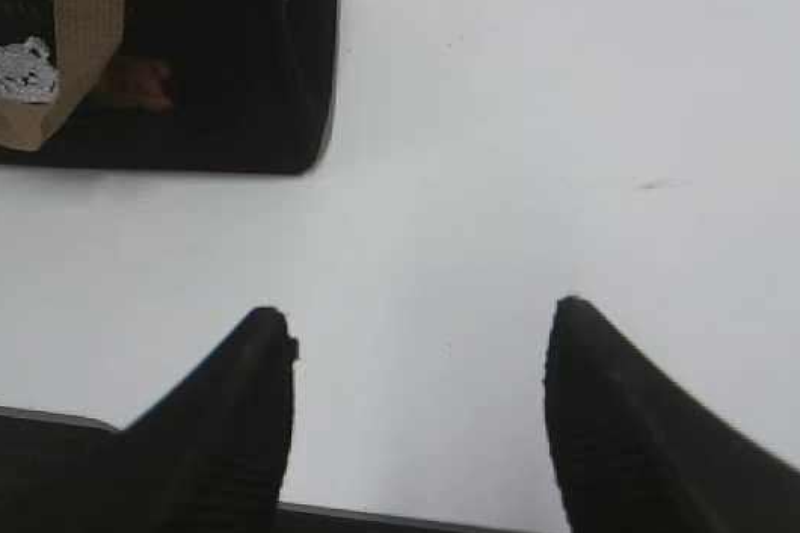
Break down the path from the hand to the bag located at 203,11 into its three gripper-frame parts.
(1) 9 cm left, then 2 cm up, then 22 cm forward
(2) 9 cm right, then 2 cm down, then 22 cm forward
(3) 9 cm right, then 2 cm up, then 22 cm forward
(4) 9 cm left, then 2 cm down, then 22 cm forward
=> (1) 9 cm left, then 2 cm up, then 22 cm forward
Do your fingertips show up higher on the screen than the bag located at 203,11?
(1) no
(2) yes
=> (1) no
